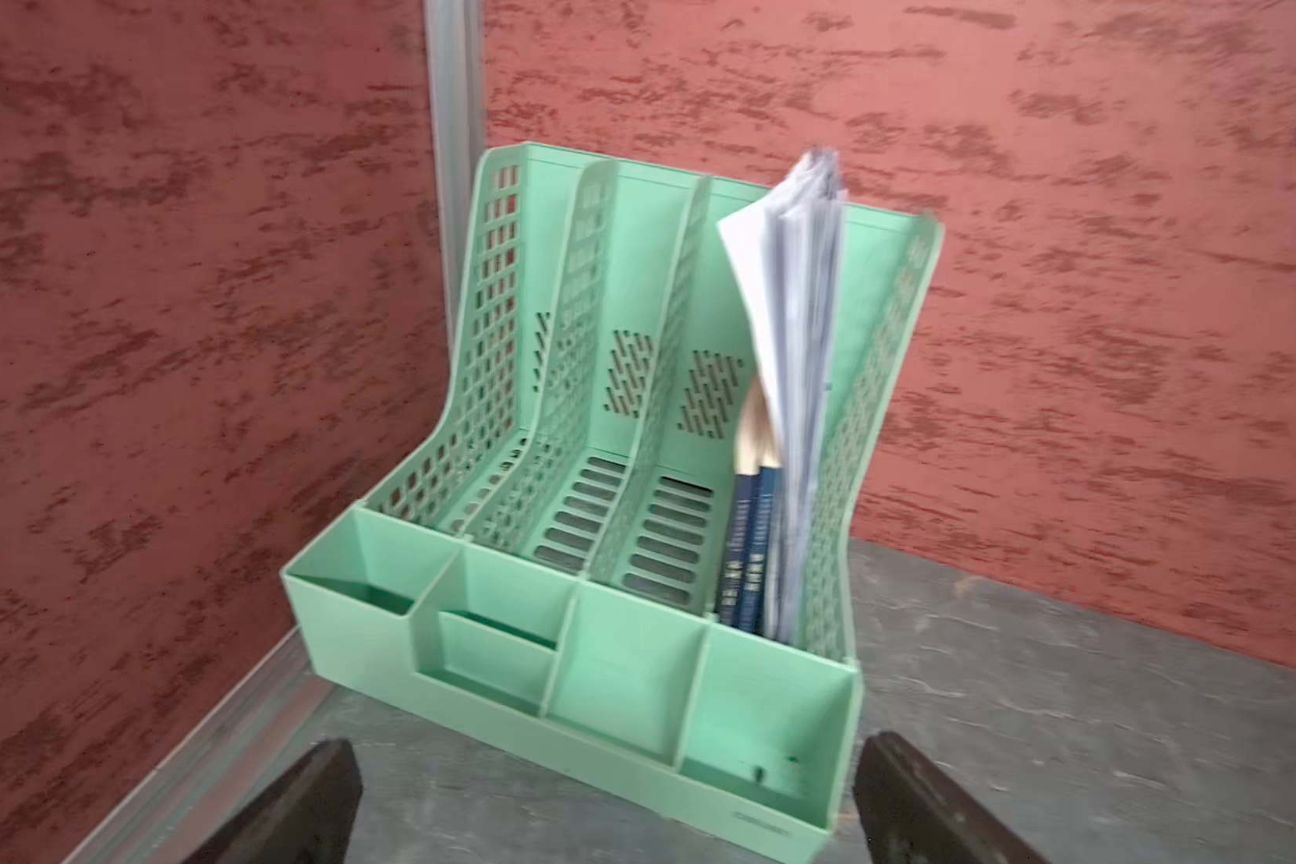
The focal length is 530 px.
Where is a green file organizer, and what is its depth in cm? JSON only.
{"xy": [501, 596], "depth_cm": 34.0}
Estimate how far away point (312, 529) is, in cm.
41.9
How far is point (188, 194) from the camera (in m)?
0.278
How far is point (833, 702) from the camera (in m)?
0.300
